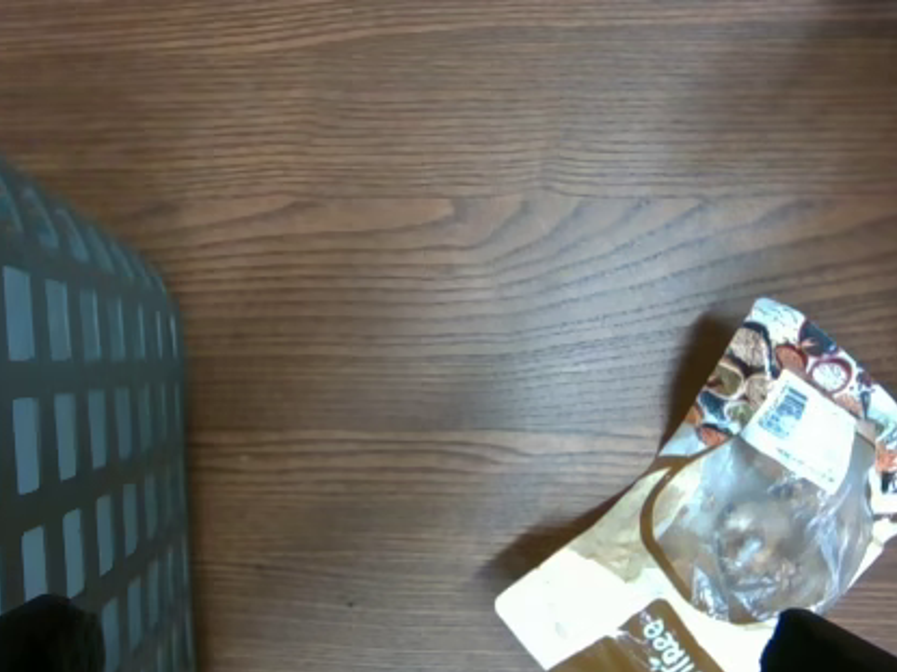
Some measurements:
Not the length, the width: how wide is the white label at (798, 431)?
48 millimeters.
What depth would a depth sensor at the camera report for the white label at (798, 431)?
319 millimeters.
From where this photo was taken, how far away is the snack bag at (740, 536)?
336 millimeters.
